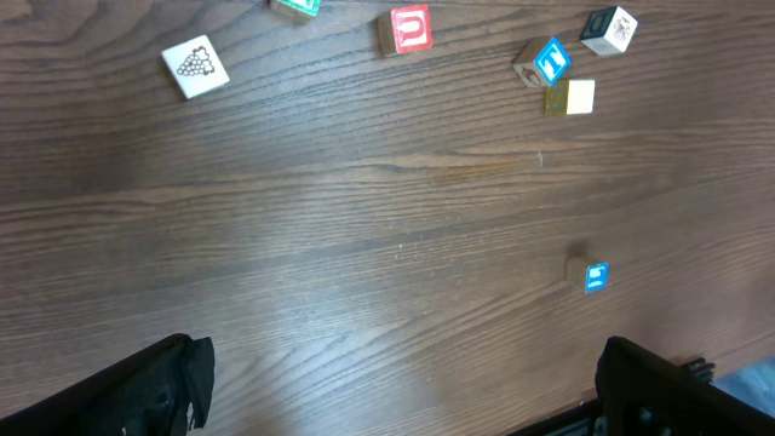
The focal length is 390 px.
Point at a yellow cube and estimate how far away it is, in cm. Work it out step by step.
Pixel: (572, 92)
Opposite edges: (545, 96), (593, 96)
Apparent span = 593 − 545 = 48 px
Physical span ≈ 4.3 cm
Depth = focal length × physical span / apparent span = 390 × 4.3 / 48 = 34.9 cm
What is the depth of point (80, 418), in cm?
6.0
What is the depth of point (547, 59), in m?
0.339
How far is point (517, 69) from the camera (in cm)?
36.1
